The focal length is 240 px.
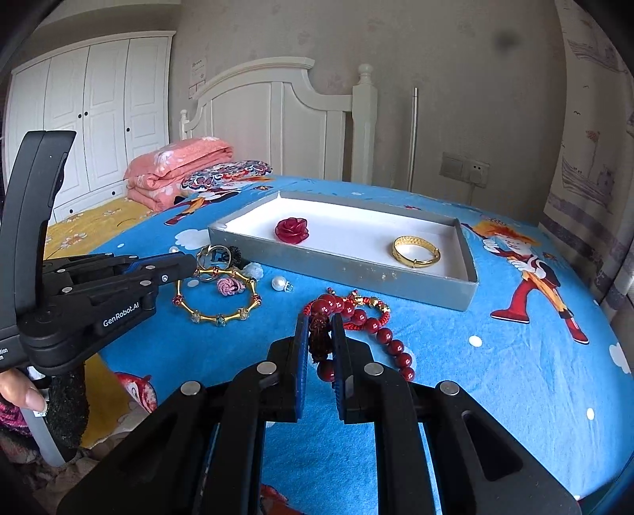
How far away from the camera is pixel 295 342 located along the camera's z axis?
0.094m

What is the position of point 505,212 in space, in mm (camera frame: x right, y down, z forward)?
(662, -176, 670)

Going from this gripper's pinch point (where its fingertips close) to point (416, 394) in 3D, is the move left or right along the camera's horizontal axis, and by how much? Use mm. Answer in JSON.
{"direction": "right", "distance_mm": 31}

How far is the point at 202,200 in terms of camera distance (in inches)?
18.87

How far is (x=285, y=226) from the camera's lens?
0.992 ft

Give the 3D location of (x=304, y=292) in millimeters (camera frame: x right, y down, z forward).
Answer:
(-13, 28, 225)

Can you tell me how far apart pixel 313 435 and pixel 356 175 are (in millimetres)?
907

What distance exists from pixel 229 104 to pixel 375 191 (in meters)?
1.165

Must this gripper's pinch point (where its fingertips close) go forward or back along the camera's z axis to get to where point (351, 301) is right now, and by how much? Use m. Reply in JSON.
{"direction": "forward", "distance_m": 0.077}

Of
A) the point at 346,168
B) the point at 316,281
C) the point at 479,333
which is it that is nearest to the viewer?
the point at 479,333

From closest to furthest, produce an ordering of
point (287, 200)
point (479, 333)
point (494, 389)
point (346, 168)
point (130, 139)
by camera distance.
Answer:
point (494, 389) < point (479, 333) < point (287, 200) < point (346, 168) < point (130, 139)

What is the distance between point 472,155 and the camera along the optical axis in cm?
66.9

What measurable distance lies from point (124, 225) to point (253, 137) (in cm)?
79.0

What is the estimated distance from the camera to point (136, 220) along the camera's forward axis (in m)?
0.898

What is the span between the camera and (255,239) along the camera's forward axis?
0.250 metres

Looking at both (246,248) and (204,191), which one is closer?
(246,248)

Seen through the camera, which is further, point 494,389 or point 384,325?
point 384,325

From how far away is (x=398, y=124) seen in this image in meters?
0.776

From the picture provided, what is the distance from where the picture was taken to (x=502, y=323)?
17.8 cm

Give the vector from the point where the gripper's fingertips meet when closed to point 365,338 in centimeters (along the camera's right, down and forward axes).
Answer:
(3.5, 2.1, 4.7)

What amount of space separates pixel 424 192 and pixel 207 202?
74.0 cm

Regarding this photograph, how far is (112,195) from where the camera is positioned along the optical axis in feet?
5.070

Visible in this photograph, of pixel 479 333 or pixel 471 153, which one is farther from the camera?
pixel 471 153

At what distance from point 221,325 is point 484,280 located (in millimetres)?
283

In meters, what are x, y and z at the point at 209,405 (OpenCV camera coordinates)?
(-0.034, 0.044, 0.061)

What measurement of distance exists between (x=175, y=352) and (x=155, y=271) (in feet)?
0.216

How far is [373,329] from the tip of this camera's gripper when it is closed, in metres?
0.065
